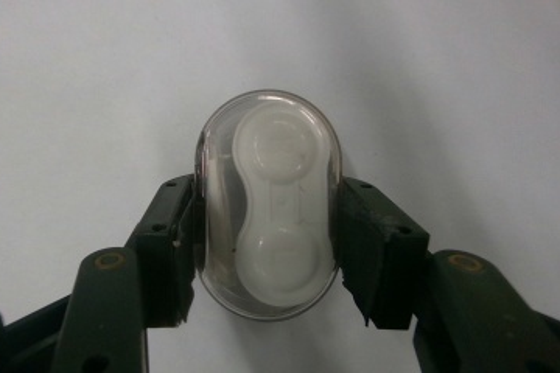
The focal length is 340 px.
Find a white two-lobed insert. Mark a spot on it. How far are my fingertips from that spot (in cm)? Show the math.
Where the fingertips would meet: at (257, 205), depth ≈ 11.2 cm
White two-lobed insert: at (280, 145), depth ≈ 8.1 cm
Ahead = object depth − fingertip depth = 8.1 − 11.2 = -3.1 cm
Right of the fingertips ≈ 0.3 cm
Down from the fingertips ≈ -1.6 cm
Straight-line distance = √(ahead² + right² + down²) = √((-3.1)² + 0.3² + (-1.6)²) = 3.5 cm
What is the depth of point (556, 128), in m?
0.125
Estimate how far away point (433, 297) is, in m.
0.065
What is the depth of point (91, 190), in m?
0.126
